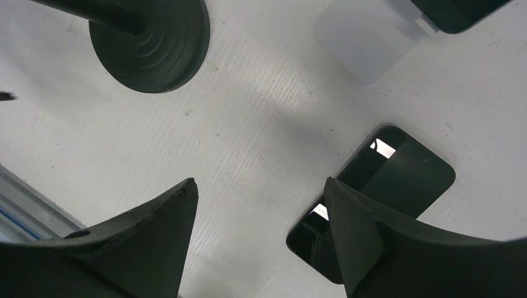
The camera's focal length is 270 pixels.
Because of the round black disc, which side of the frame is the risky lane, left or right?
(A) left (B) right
A
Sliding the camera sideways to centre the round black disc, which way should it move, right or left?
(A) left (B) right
A
